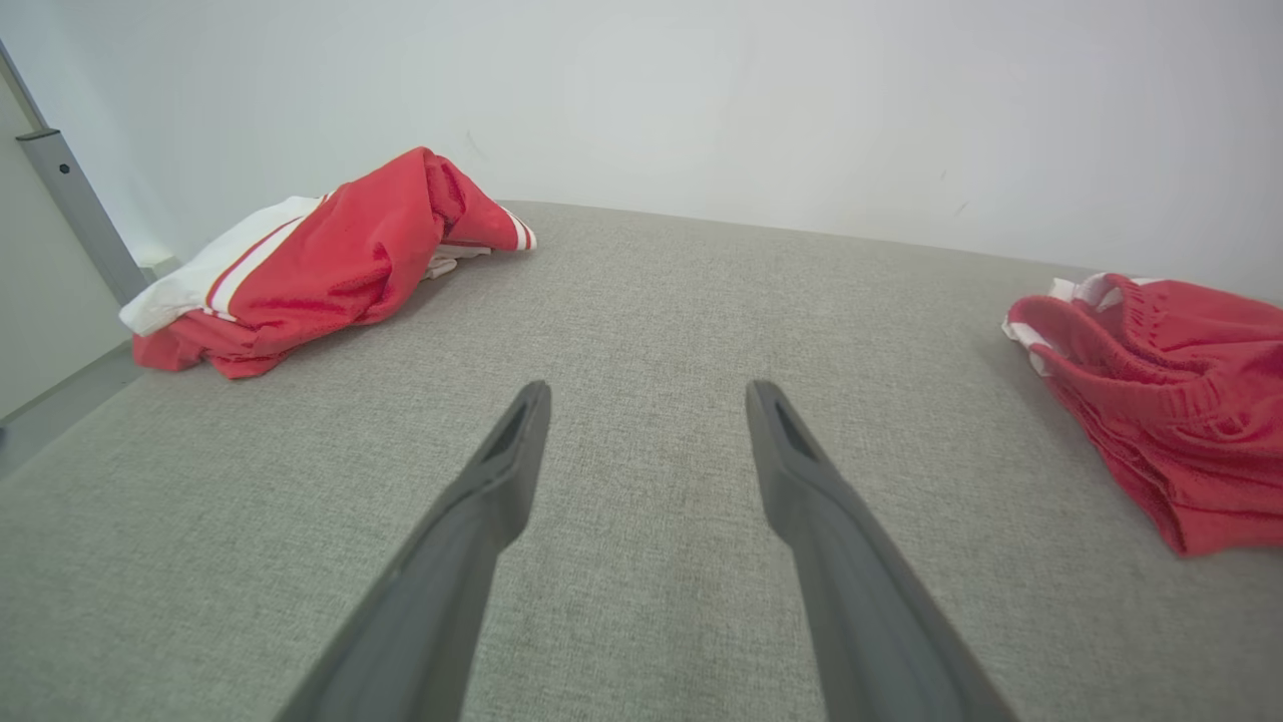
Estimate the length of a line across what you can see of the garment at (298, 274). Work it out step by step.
Physical size ≈ 22.6 cm
Opposite edges: (133, 348), (481, 193)
Apparent size = √((481 − 133)² + (348 − 193)²) = 381 px
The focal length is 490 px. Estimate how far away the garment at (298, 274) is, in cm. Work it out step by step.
Distance = focal length × physical size / apparent size = 490 × 22.6 / 381 = 29.1 cm
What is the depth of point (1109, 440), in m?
0.217
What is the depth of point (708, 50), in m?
0.515
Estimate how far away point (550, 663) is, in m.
0.159
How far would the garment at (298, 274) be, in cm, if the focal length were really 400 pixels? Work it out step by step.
Distance = focal length × physical size / apparent size = 400 × 22.6 / 381 = 23.7 cm
